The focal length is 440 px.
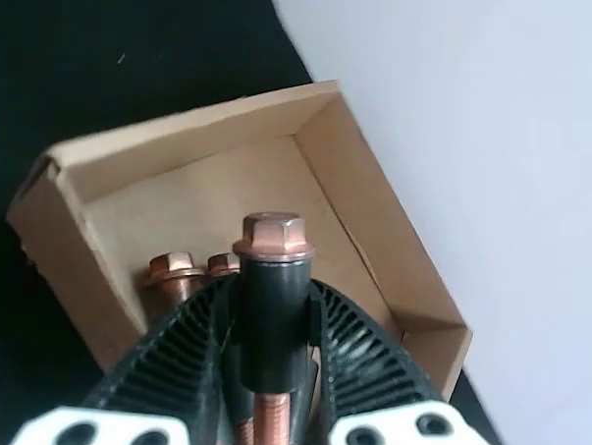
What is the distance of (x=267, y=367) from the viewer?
125mm

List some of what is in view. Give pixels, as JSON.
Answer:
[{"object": "open cardboard box", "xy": [363, 191]}]

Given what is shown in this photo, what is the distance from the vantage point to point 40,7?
21.7 centimetres

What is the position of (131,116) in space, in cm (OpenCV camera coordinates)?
(-8.8, -5.7, 23.5)

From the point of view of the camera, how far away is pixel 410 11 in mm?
272

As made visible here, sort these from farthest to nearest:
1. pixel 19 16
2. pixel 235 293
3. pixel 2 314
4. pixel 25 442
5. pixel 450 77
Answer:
pixel 450 77 > pixel 19 16 > pixel 2 314 > pixel 235 293 > pixel 25 442

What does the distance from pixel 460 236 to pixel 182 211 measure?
177mm

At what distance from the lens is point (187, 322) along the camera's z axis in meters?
0.109

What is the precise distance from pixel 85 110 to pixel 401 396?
19.9 cm

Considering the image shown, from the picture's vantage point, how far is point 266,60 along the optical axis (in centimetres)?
35.2

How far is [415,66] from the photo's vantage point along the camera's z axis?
277 millimetres

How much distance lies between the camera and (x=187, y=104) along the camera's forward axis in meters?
0.269

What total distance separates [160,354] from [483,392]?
0.927 feet

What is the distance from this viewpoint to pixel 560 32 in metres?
0.224

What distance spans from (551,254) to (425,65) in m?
0.133

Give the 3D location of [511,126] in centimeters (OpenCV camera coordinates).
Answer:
(11.9, -5.4, 25.0)

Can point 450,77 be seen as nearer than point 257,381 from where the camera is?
No
